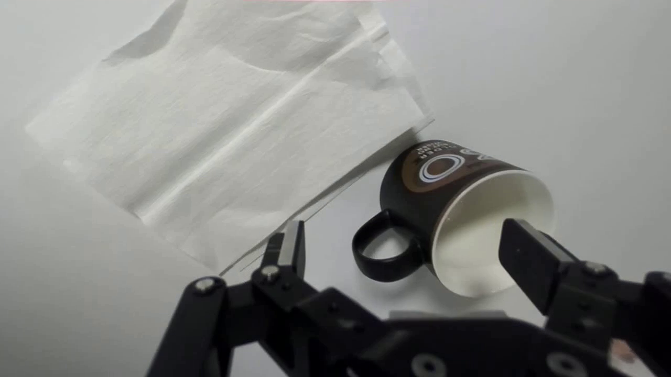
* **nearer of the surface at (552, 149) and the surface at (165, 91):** The surface at (165, 91)
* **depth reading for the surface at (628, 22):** 30.6 cm
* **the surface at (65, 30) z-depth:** 21.0 cm
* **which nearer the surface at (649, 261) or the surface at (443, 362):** The surface at (443, 362)
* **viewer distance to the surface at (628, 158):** 36.0 cm
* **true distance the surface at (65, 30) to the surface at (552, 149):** 38.4 cm
